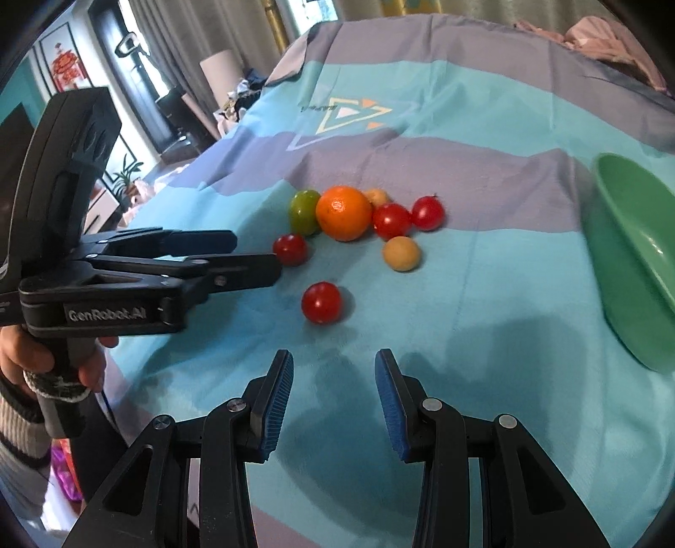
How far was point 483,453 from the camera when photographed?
0.060 m

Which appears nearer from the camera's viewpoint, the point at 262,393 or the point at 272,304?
the point at 262,393

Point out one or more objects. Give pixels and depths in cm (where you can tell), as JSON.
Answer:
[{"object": "small tan fruit", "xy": [401, 253], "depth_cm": 17.4}, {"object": "green fruit", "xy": [304, 210], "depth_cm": 21.2}, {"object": "green bowl", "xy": [633, 261]}]

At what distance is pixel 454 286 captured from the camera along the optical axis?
16.4 centimetres

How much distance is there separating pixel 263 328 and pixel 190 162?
6.770ft

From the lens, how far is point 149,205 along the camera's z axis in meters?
0.373

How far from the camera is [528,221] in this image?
15.9 centimetres

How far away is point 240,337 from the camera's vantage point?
17.0 cm

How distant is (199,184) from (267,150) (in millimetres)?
121

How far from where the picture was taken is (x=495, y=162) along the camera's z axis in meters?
0.195

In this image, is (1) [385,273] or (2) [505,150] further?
(2) [505,150]

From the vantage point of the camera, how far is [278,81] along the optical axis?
1.548ft

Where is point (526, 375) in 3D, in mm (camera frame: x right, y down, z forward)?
(104, 47, 109)

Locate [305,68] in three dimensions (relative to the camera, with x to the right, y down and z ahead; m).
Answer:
(-0.070, -0.492, 0.422)

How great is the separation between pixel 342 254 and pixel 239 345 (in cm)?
10.5

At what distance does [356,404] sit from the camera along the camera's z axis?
5.19 inches

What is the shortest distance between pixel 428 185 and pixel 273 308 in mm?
173

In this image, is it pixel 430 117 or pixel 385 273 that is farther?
pixel 430 117
